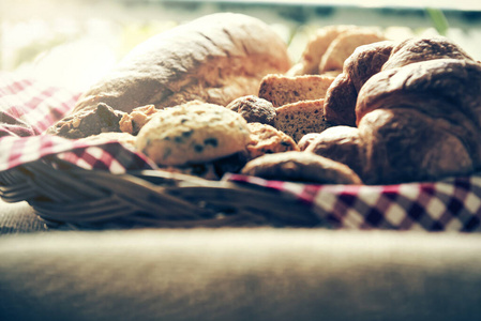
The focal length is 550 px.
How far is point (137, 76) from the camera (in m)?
0.51
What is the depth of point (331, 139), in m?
0.38
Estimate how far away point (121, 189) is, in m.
0.32
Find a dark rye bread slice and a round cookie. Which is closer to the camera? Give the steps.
Dark rye bread slice: at (301, 118), depth ≈ 47.2 cm
Round cookie: at (301, 169), depth ≈ 34.3 cm
Depths: 34.3 < 47.2
Answer: round cookie
